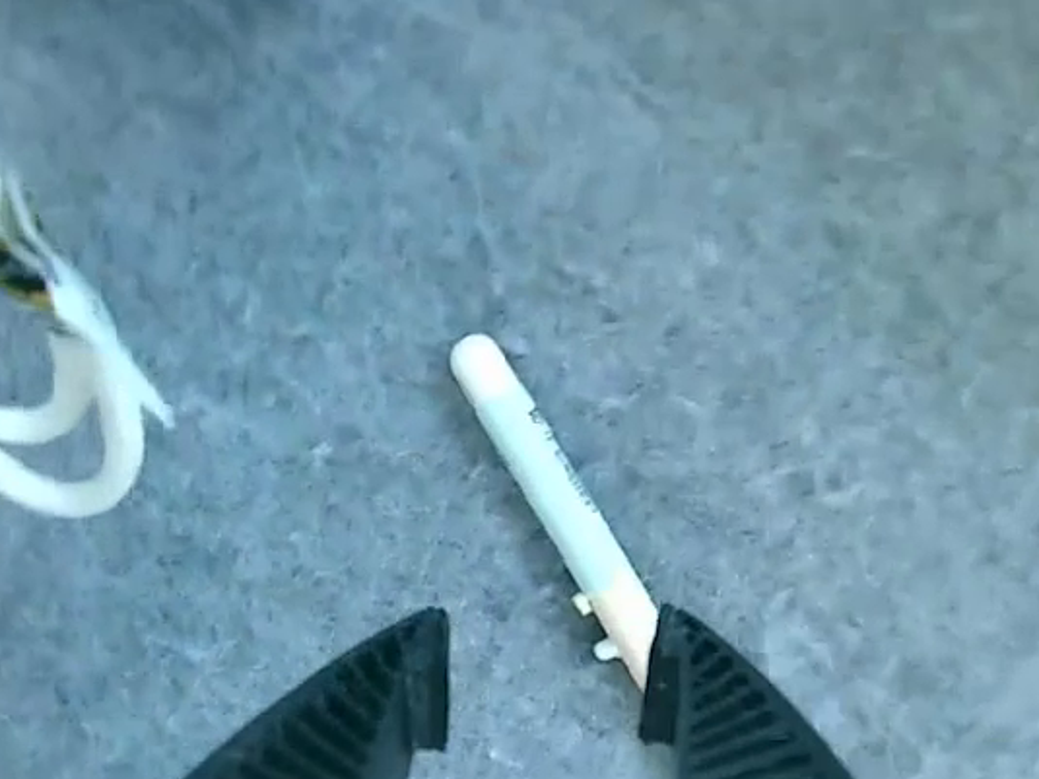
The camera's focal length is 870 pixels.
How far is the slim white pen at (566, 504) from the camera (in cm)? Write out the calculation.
Physical span ≈ 1.2 cm
Edges: (540, 520), (587, 493)
Apparent span = √((587 − 540)² + (520 − 493)²) = 54 px
Distance = focal length × physical span ÷ apparent span = 870 × 1.2 ÷ 54 = 19.3 cm
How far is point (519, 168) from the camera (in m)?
0.20
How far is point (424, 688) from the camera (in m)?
0.11
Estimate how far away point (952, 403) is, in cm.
20.5
